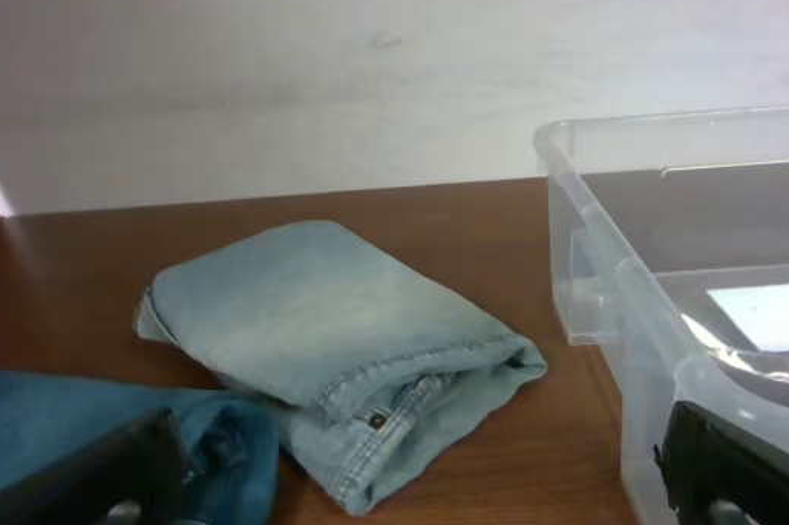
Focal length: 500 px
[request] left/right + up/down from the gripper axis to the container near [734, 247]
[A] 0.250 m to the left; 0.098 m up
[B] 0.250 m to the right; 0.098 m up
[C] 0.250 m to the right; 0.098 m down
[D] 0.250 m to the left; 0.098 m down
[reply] C
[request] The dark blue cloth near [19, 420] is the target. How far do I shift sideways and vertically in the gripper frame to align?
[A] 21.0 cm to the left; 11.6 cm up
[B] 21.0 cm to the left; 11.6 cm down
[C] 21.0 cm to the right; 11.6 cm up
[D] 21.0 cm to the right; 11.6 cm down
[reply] B
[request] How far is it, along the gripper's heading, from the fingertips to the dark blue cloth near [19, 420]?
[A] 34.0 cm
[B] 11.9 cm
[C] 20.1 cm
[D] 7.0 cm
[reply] B
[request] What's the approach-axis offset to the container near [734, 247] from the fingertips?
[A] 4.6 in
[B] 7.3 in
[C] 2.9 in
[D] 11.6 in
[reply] D
